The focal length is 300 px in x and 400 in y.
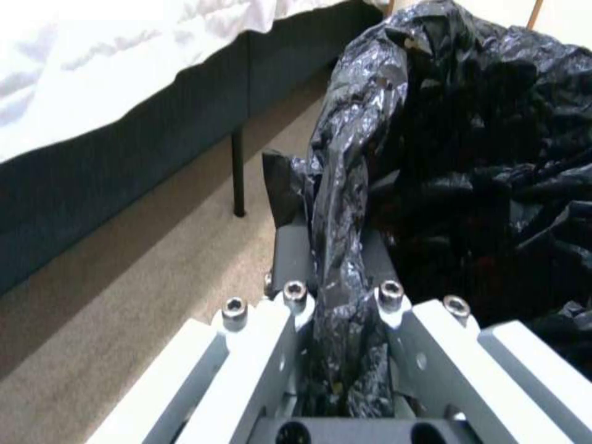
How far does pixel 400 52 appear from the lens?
0.451 ft

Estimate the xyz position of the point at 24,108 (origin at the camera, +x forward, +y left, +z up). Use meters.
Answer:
(0.226, 0.204, 0.064)

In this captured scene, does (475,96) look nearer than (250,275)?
Yes

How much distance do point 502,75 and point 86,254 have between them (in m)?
0.662

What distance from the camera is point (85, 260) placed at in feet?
1.840

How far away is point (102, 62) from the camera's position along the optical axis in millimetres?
255

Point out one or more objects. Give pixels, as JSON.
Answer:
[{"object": "black bag", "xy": [345, 203]}]

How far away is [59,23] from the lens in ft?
0.716

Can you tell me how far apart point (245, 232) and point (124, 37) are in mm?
433

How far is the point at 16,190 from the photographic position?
272 mm

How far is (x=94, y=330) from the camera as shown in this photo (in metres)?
0.478

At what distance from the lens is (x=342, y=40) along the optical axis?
913 mm

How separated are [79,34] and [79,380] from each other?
14.61 inches

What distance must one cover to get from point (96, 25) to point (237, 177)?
43.5cm

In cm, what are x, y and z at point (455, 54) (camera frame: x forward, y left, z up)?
(15.0, -8.0, 6.3)

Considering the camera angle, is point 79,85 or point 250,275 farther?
point 250,275

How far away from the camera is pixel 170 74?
1.071ft

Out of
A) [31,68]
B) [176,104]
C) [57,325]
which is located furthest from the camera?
[57,325]
